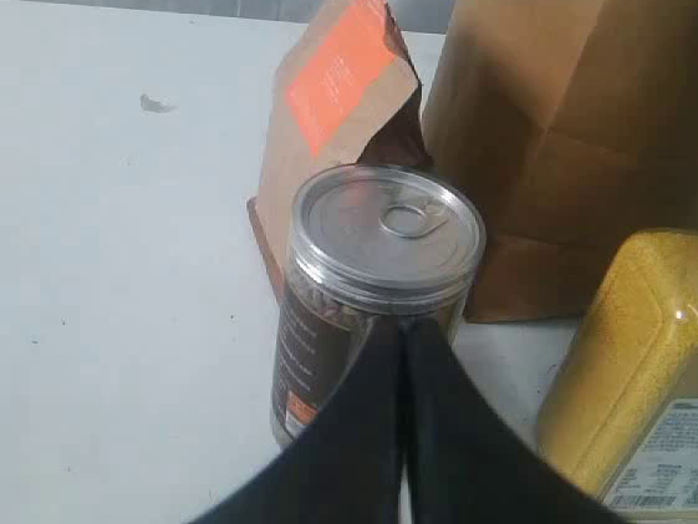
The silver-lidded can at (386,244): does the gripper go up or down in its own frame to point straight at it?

down

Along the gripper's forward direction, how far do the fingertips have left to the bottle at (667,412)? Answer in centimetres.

8 centimetres

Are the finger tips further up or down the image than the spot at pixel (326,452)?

up

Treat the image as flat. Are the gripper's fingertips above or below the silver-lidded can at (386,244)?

below

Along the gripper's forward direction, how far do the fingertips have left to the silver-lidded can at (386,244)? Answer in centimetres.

10 centimetres

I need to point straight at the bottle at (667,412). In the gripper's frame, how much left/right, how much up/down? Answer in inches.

right by 4 inches / down by 3 inches

